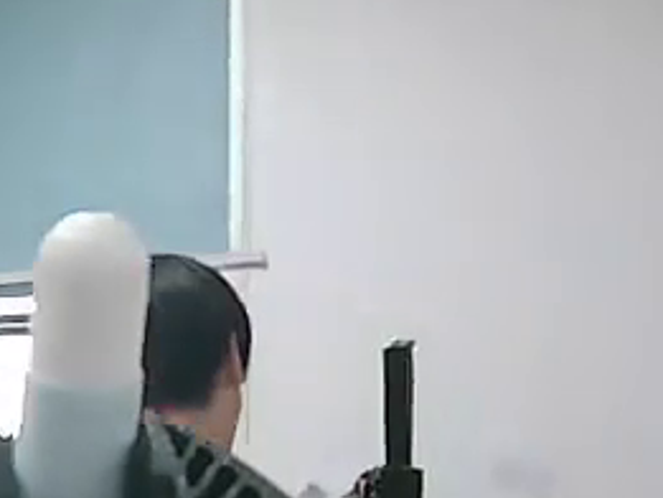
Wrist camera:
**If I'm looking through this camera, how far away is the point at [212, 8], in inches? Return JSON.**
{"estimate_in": 86.1}

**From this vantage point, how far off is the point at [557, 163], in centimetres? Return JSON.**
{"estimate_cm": 191.1}

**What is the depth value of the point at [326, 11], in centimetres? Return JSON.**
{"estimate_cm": 210.6}

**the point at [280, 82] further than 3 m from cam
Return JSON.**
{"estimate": false}

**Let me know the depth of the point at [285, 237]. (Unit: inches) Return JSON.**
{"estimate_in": 80.5}

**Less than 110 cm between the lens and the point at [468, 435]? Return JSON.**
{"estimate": false}

